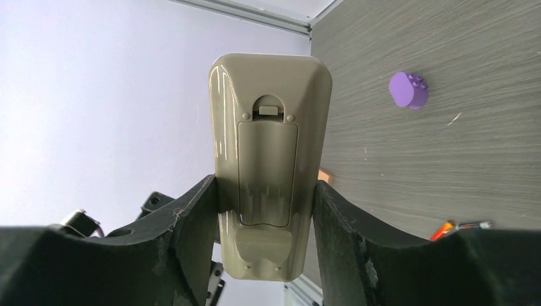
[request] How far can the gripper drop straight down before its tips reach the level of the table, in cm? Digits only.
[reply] 33
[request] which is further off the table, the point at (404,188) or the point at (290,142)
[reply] point at (290,142)
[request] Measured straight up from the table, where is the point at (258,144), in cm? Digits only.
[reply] 35
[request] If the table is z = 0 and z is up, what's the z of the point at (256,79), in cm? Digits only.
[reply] 35
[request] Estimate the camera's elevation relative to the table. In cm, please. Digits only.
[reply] 39
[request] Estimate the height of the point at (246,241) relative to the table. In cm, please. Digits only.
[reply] 34
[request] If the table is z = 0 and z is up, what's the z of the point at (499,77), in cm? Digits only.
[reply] 0
